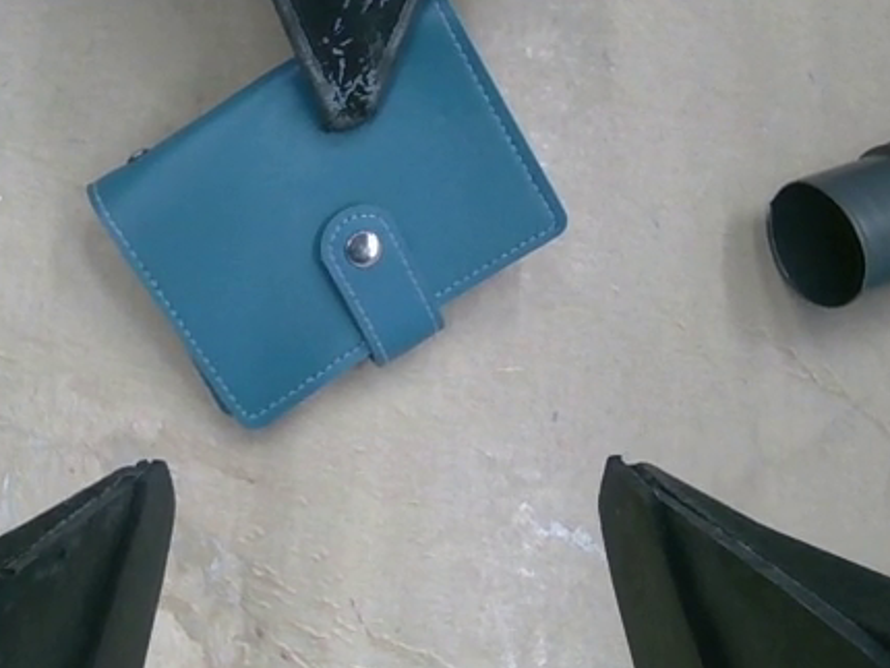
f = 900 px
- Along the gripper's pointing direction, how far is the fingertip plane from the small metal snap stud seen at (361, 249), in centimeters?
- Looks like 9.2 centimeters.
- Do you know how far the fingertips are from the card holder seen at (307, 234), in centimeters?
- Roughly 9.9 centimeters.
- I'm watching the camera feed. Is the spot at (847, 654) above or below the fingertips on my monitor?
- The spot at (847, 654) appears below the fingertips in the image.
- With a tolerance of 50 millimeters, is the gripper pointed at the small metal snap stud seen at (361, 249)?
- Yes
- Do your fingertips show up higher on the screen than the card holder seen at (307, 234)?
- No.
